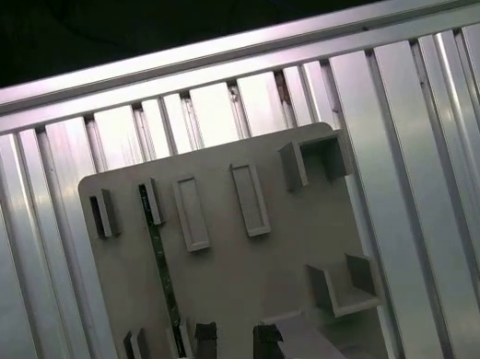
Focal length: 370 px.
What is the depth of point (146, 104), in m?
0.295
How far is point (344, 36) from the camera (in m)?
0.304
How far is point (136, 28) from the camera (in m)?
1.130
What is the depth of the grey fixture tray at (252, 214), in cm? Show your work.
Actual size ≈ 20.5 cm
Edges: (108, 311), (361, 250)
Size in pixels = sqrt((361 - 108)^2 + (311 - 250)^2) = 260 px
Distance = focal length * actual size / size in pixels = 370 * 20.5 / 260 = 29.2 cm
